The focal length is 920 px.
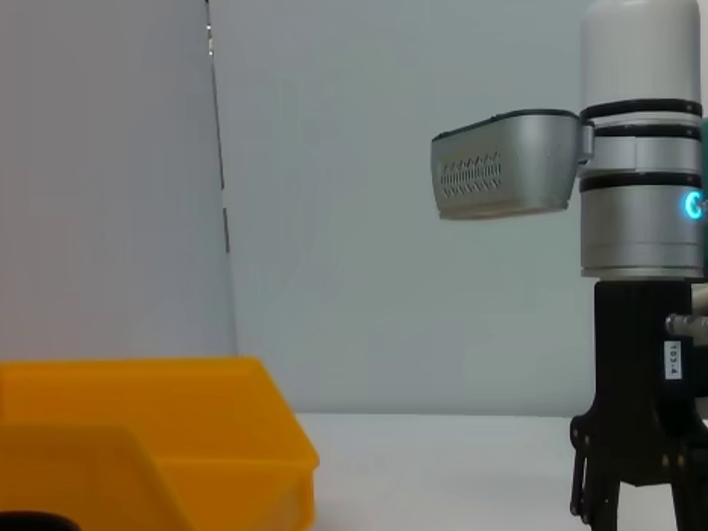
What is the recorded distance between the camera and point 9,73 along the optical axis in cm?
61.9

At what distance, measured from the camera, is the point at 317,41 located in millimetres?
846

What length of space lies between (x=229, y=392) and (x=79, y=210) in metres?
0.223

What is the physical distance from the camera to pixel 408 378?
2.834 feet

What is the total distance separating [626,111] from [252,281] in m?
0.534

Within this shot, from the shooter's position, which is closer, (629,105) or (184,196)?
(629,105)

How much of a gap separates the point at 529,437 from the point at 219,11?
48.0 centimetres

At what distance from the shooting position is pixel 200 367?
55.1 cm

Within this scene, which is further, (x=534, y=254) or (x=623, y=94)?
(x=534, y=254)

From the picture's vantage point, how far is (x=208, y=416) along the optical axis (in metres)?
0.551

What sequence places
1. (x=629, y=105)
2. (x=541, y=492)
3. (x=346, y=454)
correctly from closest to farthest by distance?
(x=629, y=105) < (x=541, y=492) < (x=346, y=454)

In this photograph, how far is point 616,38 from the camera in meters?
0.425

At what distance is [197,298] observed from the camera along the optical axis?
84.9 cm

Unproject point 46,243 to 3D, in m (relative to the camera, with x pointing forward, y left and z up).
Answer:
(0.649, 0.215, 0.016)

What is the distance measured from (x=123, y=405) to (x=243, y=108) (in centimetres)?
39.0

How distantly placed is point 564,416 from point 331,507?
27.8 cm

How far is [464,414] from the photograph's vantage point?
2.779 ft

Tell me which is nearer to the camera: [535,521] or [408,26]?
[535,521]

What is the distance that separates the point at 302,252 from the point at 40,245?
11.34 inches

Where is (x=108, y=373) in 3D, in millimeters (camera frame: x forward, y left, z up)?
(569, 150, -66)

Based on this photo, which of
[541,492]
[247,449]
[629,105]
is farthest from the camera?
[541,492]

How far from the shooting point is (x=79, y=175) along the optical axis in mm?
687

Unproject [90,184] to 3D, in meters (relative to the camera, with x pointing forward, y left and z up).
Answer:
(0.699, 0.199, 0.061)
